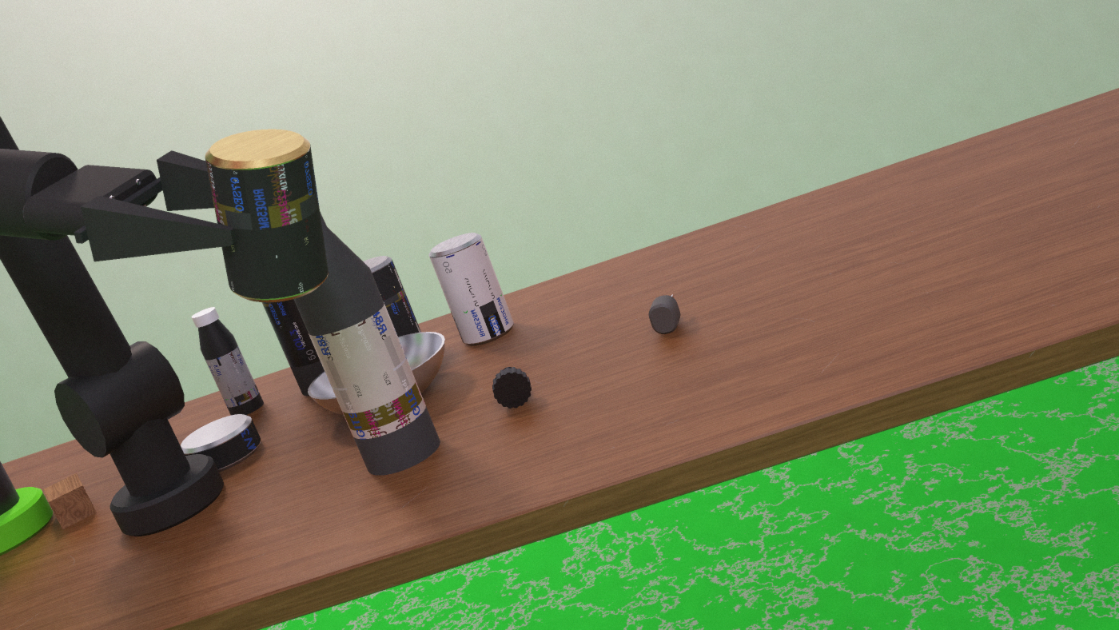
- Judging from the image, how far is the plug at (664, 314) from the block at (69, 500)?
- 0.68 meters
- distance from camera to the block at (69, 500)?
- 1.31 meters
- What is the true 3D distance from the bottle at (226, 364) to the point at (654, 152)?
- 2.11 meters
- Looking at this photo, would you say the bottle at (226, 364) is nearer to the camera than the plug at (664, 314)? Yes or no?
- no
- Between the point at (359, 263) and the can at (471, 289), how far is it?
- 0.30 meters
- how far between the point at (331, 415) and the point at (97, 116)
- 2.60 meters
- The can at (471, 289) or the point at (359, 263), which one's closer?
- the point at (359, 263)
- Looking at this photo, is the point at (491, 306) or the point at (400, 517) farther from where the picture was taken?
- the point at (491, 306)
